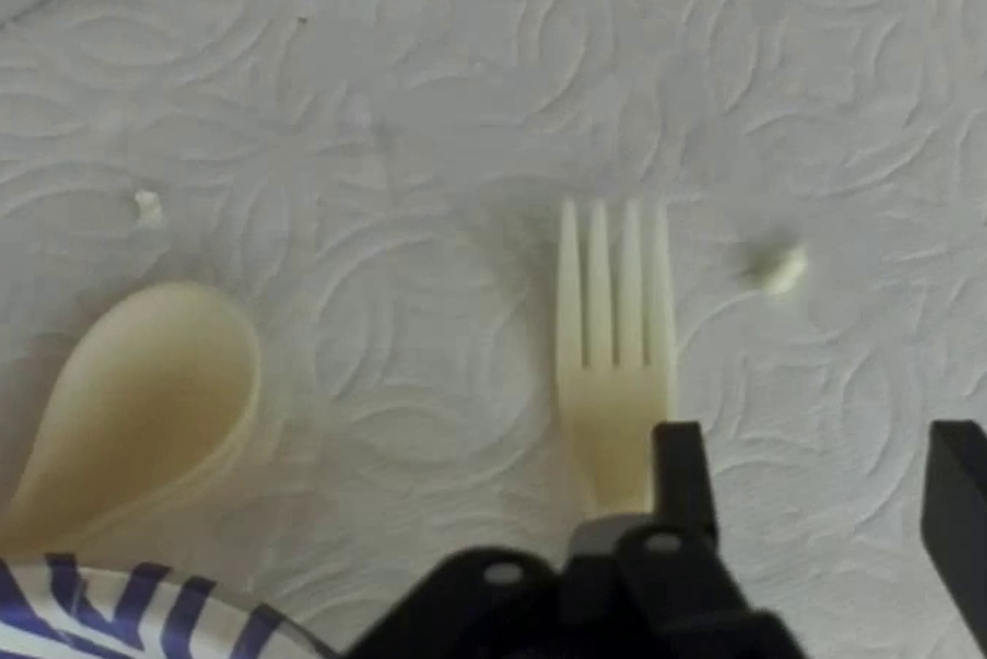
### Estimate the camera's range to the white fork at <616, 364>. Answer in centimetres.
Approximately 22 cm.

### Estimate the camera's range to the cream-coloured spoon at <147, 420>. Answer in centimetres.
Approximately 21 cm.

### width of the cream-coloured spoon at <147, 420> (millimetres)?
Approximately 36 mm.

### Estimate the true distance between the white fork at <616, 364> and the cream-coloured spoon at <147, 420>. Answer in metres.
Approximately 0.09 m.

